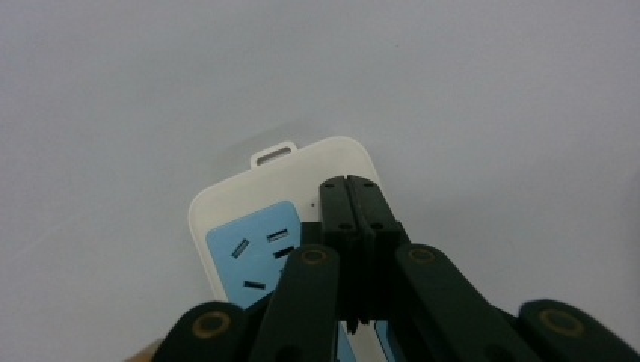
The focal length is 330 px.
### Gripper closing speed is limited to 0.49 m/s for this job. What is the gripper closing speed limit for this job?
0.49 m/s

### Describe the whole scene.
A white power strip with rounded corners and blue socket panels lies on a plain, pale grey surface. It has a small loop at its top end, and a black gripper with its jaws together covers part of it. A small tan patch shows at the bottom edge, left of the middle.

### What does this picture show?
A black gripper is held over a white power strip with blue socket panels on a plain pale surface.

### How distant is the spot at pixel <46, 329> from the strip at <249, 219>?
4.7in

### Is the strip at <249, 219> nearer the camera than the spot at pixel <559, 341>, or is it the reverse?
the spot at pixel <559, 341>

